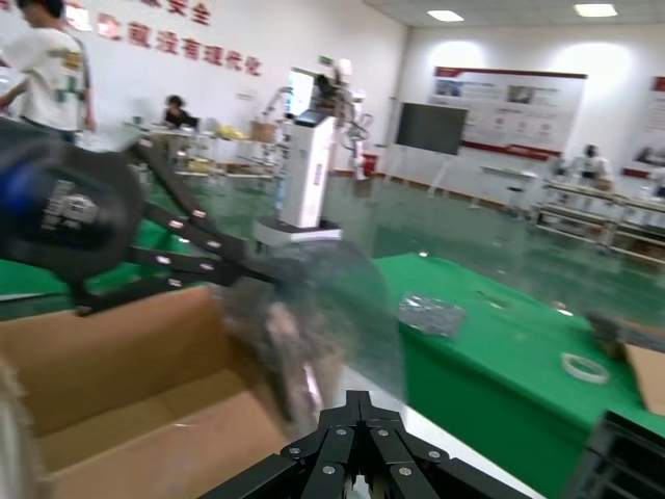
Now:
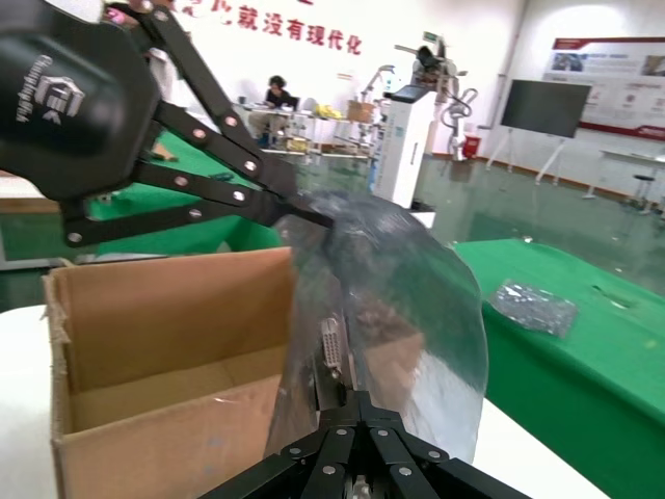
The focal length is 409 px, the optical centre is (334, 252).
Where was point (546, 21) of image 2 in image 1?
[427, 50]
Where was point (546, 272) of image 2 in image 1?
[439, 282]
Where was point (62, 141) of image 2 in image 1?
[77, 241]
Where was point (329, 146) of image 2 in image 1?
[233, 166]
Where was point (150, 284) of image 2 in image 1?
[87, 330]
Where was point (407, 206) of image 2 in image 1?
[314, 224]
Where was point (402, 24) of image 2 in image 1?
[299, 48]
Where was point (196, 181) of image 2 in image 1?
[172, 258]
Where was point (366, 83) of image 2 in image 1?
[266, 104]
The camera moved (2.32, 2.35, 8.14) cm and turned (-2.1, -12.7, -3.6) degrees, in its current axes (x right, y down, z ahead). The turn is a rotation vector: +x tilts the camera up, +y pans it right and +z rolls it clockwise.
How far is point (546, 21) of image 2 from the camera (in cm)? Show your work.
In image 1: (427, 50)
Lens distortion: small
Without the rotation = (427, 50) rotated by (2.1, 12.7, 3.6) degrees = (547, 23)
Shift in y = 23 - 21 = 2 px, too small to triangulate
Depth by eye ~ 659.1 cm
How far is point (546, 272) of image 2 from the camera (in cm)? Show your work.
In image 1: (439, 282)
Lens distortion: small
Without the rotation = (439, 282) rotated by (2.1, 12.7, 3.6) degrees = (541, 279)
Shift in y = 279 - 272 = 7 px, too small to triangulate
Depth by eye ~ 114.8 cm
